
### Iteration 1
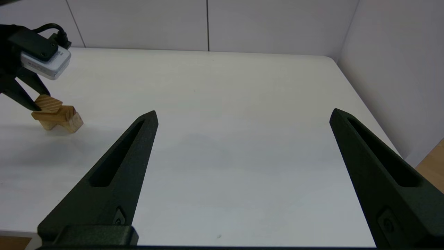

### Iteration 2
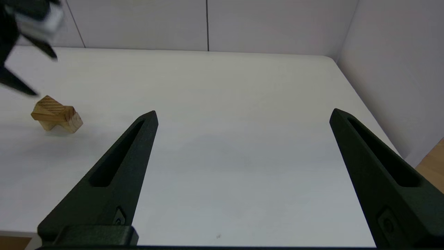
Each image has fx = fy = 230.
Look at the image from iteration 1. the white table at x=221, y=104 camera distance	478 millimeters.
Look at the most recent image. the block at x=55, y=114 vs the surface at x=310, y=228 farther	The block at x=55, y=114.
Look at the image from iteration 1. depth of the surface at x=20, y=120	432 millimeters.
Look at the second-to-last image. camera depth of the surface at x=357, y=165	96 millimeters.
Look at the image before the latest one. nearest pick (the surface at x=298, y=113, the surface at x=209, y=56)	The surface at x=298, y=113.
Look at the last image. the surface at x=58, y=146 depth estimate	380 millimeters.
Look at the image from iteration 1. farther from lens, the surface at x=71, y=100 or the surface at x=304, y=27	The surface at x=304, y=27.
